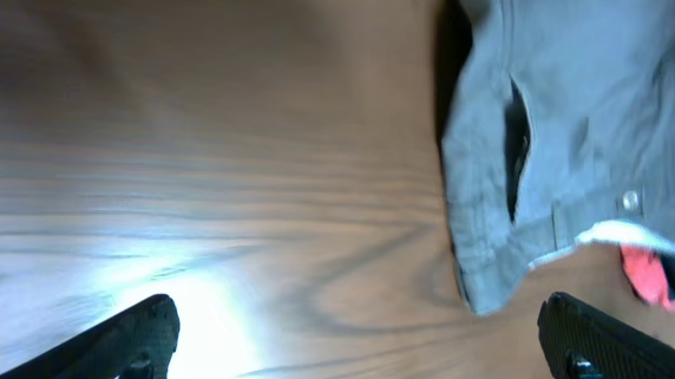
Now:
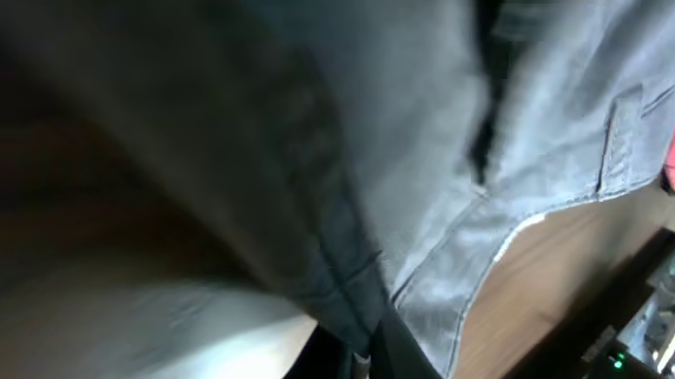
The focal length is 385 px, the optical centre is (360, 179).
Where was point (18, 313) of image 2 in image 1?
[417, 238]
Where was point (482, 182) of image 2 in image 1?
[517, 247]
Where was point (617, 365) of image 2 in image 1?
out of view
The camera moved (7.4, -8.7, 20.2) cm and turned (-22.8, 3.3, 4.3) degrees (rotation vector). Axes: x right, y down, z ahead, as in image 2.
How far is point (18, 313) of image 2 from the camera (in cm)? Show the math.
Match in image 1: (417, 238)
Lens distortion: small
Corrected for the turn = (417, 238) rotated by (22.8, -3.3, -4.3) degrees = (394, 79)
Shift in x = 394 - 18 = 376 px
Pixels from centre = 394 - 360 = 34 px
Depth = (focal length * move right - pixels from centre * move ahead) / shift = (385 * 7.4 - 34 * 20.2) / 376 = (2849 - 686.8) / 376 = 2162.2 / 376 = 5.8 cm
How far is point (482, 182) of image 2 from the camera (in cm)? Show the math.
Match in image 1: (517, 247)
Lens distortion: small
Corrected for the turn = (517, 247) rotated by (22.8, -3.3, -4.3) degrees = (492, 81)
Shift in y = 81 - 182 = -101 px
Pixels from centre = 81 - 179 = -98 px
Depth = (focal length * move down - pixels from centre * move ahead) / shift = (385 * (-8.7) - (-98) * 20.2) / (-101) = (-3349.5 - (-1979.6)) / (-101) = -1369.9 / (-101) = 13.6 cm
